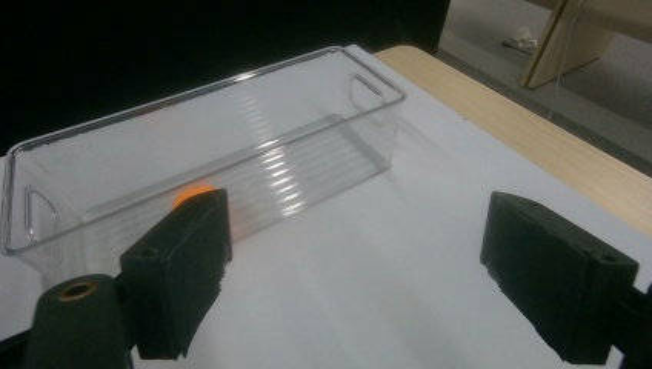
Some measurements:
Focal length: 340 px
### Between pixel (603, 108) and pixel (457, 314), which is at greater depth?
pixel (603, 108)

### If you measured straight from pixel (56, 240) to pixel (603, 108) with a ruler, what would you get? I need it in centimeters.
188.9 centimetres

### Quick one: depth of pixel (382, 242)? I need it in centimeters.
24.8 centimetres

### Give the depth of pixel (56, 240) relative to the camera. I need it in centimeters.
17.0 centimetres

